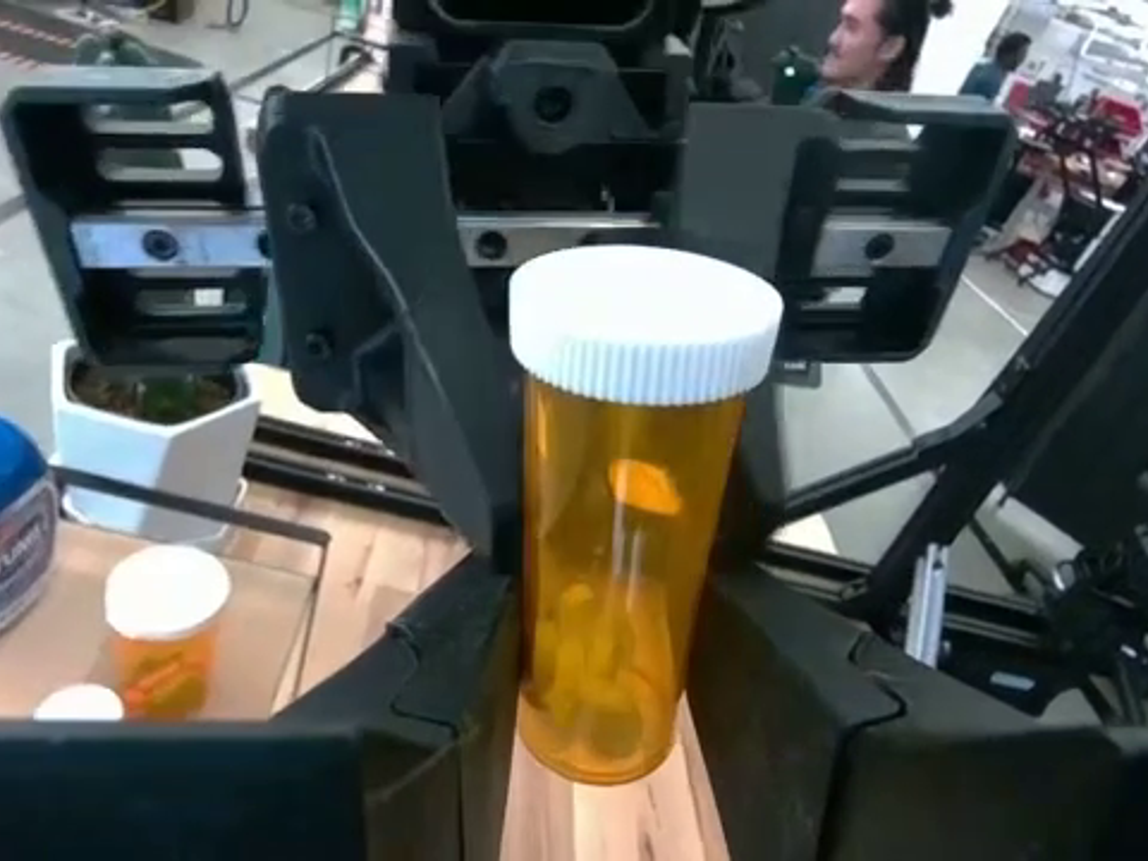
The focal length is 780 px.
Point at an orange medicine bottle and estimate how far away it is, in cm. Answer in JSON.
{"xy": [644, 324], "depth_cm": 7.9}
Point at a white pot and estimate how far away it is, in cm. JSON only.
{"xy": [182, 458], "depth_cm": 51.0}
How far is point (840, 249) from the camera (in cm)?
16.7
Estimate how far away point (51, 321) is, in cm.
214.3
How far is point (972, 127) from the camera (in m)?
0.15
